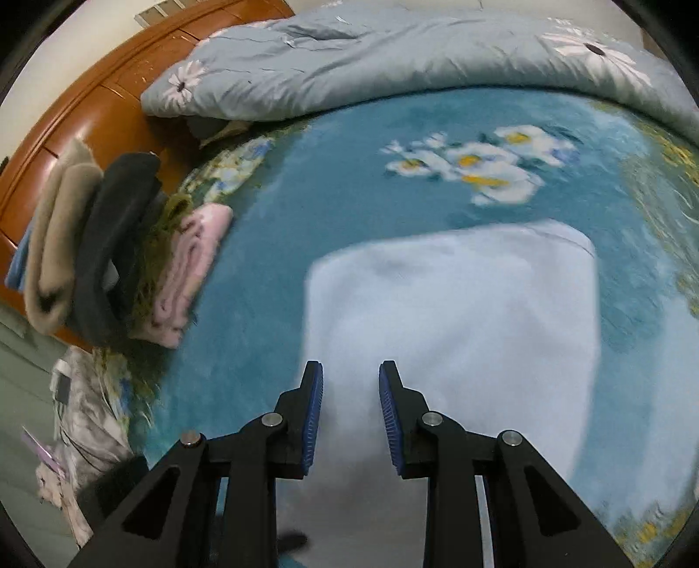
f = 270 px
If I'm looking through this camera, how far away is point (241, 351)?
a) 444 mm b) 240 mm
b
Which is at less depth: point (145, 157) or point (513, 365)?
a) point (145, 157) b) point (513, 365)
b
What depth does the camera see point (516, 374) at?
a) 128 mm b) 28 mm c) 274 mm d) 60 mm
a
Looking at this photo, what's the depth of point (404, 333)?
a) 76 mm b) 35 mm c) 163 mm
c
